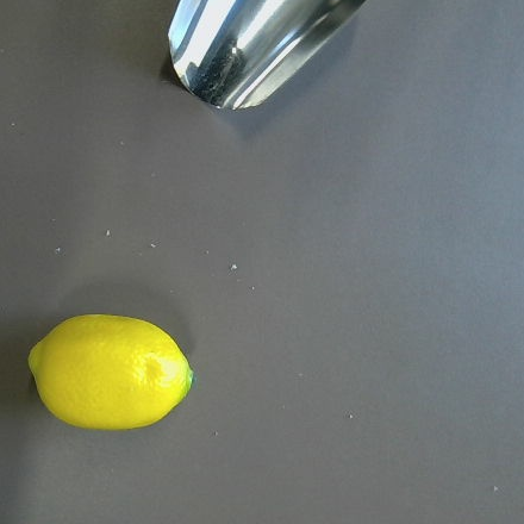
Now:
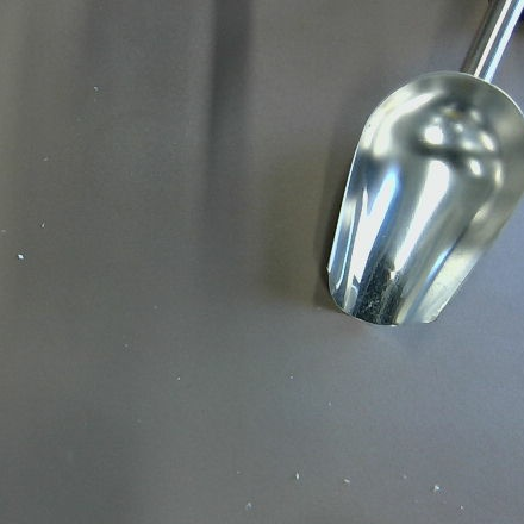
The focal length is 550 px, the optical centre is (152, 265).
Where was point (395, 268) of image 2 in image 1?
[239, 44]
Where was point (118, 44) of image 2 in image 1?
out of view
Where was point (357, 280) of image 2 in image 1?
[200, 55]
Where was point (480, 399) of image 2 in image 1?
[298, 196]
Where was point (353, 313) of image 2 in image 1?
[194, 90]
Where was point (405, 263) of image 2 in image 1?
[250, 41]
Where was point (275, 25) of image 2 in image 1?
out of view
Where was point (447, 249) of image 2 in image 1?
[294, 31]
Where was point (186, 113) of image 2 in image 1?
out of view
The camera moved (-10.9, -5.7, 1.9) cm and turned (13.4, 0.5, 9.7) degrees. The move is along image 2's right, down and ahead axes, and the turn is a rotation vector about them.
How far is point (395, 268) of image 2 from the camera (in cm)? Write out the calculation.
Same point in image 1: (239, 44)
Lens distortion: small
Without the rotation = (239, 44) rotated by (-13.4, -0.5, -9.7) degrees = (203, 172)
Shift in x = 203 - 395 = -192 px
Pixels from centre = 203 - 152 = 51 px
Depth = (focal length * move right - pixels from centre * move ahead) / shift = (550 * (-10.9) - 51 * 1.9) / (-192) = (-5995 - 96.9) / (-192) = -6091.9 / (-192) = 31.7 cm
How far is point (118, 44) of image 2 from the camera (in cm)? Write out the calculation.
Same point in image 1: out of view, so can't triangulate
Estimated depth: about 36.0 cm
